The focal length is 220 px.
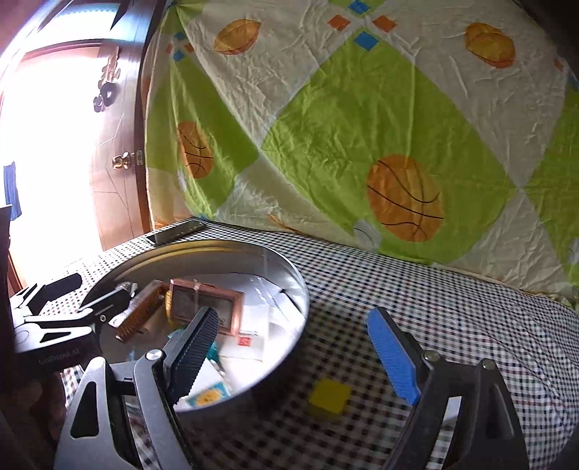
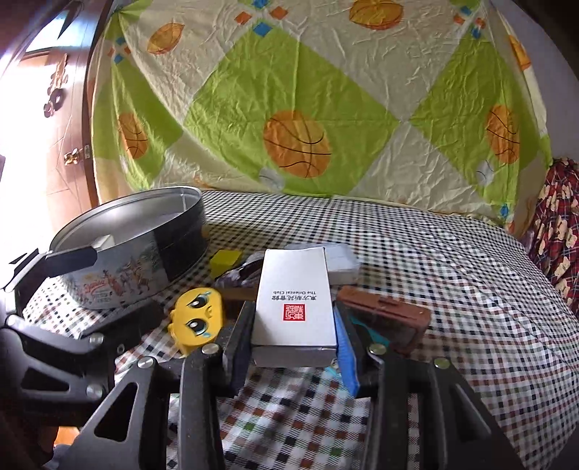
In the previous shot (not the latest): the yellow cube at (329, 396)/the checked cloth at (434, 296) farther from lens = checked cloth
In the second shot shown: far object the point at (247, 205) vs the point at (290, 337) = point at (247, 205)
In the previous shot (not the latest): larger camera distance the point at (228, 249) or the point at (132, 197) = point at (132, 197)
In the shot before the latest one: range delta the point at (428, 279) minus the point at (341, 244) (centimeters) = -13.0
